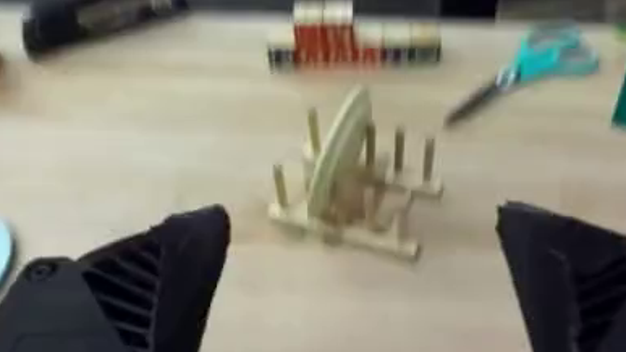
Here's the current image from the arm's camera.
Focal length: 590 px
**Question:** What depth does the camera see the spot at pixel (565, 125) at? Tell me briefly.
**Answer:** The spot at pixel (565, 125) sits about 54.7 cm away.

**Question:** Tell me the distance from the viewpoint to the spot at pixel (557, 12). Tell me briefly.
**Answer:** I'd estimate 199.5 cm.

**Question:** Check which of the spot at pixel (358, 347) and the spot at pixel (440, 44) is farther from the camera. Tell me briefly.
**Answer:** The spot at pixel (440, 44) is further.

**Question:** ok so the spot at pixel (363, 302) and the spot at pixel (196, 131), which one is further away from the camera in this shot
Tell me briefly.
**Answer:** I think the spot at pixel (196, 131).

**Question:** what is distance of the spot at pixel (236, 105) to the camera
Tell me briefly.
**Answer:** Around 60.1 cm.

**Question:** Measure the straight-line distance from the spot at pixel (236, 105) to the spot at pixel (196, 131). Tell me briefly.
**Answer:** It comes to 5.0 cm.

